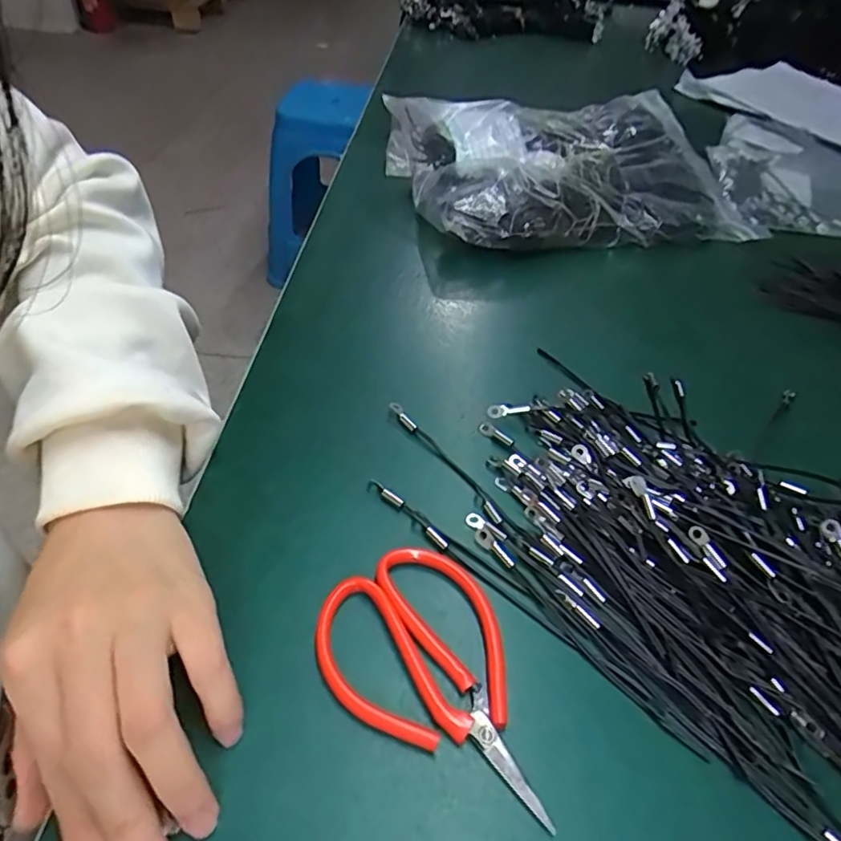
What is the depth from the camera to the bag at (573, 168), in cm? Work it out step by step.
Edge pixels: (383, 96), (767, 236)
Physical size parallel to the image plane ≈ 37.1 cm
Size in the image = √((767 − 383)² + (236 − 96)²) = 409 px
Focal length ≈ 580 px
Depth = focal length × physical size / size in the image = 580 × 37.1 / 409 = 52.6 cm
